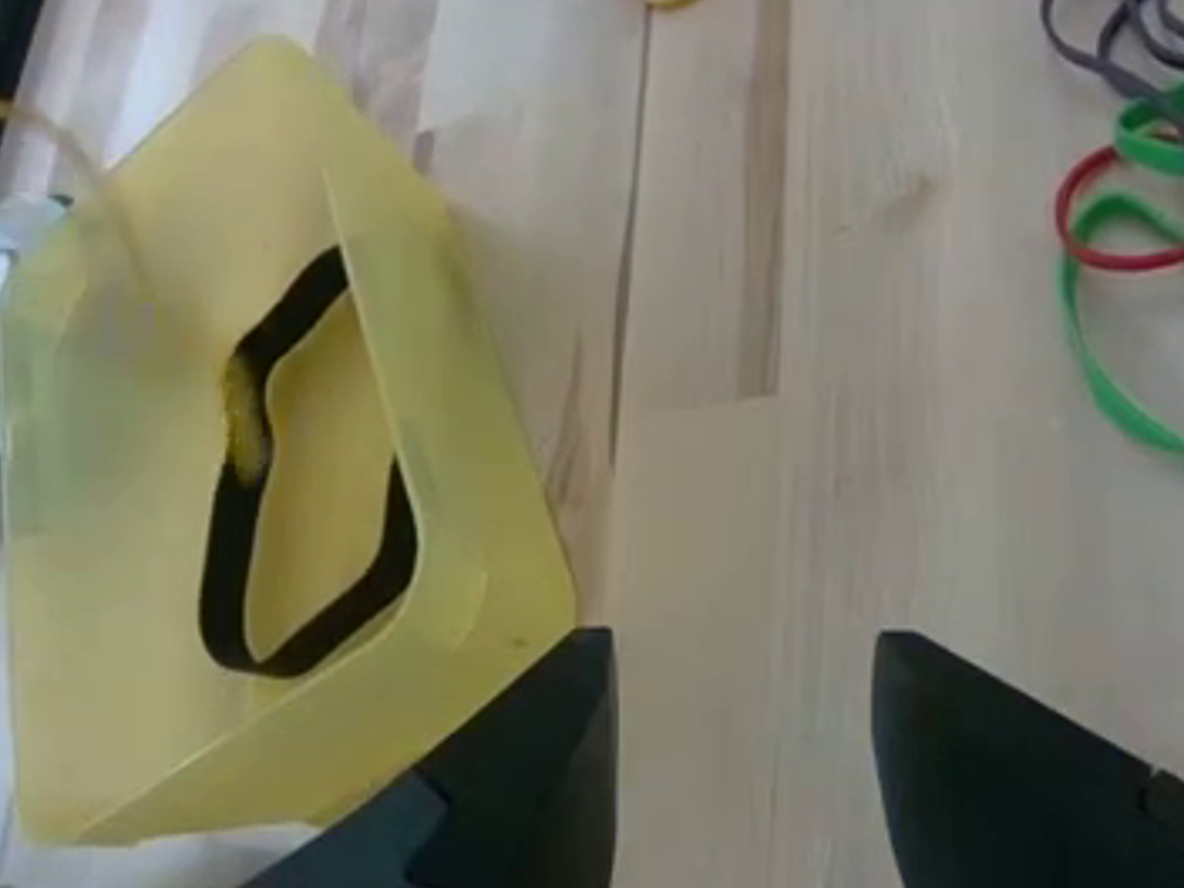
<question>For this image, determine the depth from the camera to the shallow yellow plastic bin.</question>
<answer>Roughly 32.5 centimeters.</answer>
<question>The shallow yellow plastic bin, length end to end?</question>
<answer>About 20.3 centimeters, I think.</answer>
